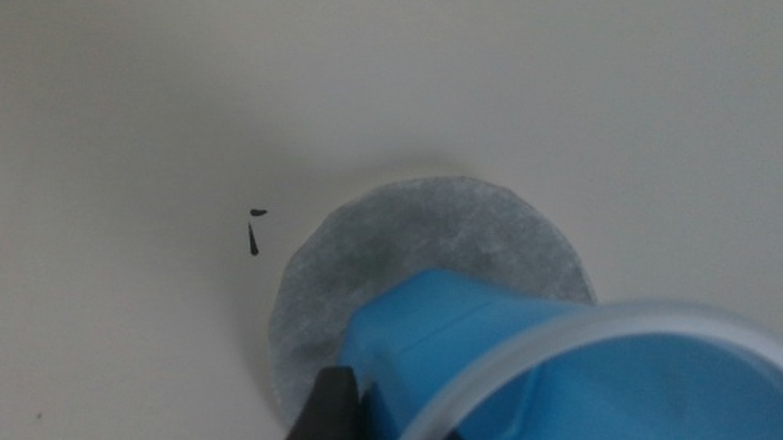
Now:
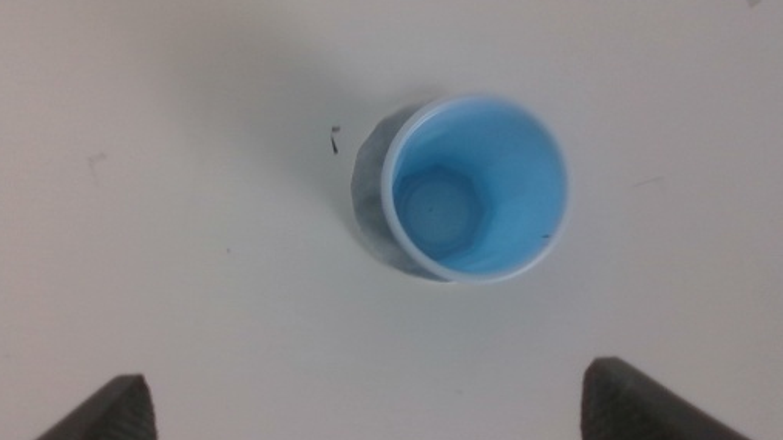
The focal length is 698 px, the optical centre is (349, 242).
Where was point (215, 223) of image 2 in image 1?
[25, 362]
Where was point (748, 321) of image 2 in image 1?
out of view
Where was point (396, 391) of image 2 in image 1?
out of view
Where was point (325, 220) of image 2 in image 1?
[220, 372]
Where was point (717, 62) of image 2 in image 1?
out of view
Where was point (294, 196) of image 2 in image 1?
[171, 326]
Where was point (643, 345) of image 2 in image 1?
out of view
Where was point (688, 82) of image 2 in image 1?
out of view
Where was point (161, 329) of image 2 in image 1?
out of view
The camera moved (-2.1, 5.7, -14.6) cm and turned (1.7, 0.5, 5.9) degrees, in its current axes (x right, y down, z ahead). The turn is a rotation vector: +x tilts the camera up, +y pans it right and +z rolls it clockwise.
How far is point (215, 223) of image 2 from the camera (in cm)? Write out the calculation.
In image 1: (25, 362)
Lens distortion: small
With the camera's turn undone = (25, 362) rotated by (-1.7, -0.5, -5.9) degrees = (31, 417)
Disparity in y = 417 − 223 = 194 px
Pixels from centre = 417 − 242 = 175 px
Depth = (focal length × move down − pixels from centre × move ahead) / disparity = (698 × 5.7 − 175 × (-14.6)) / 194 = (3978.6 − (-2555)) / 194 = 6533.6 / 194 = 33.7 cm
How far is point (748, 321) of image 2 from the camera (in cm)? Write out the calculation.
In image 1: out of view, so can't triangulate
Depth by eye ≈ 35.4 cm
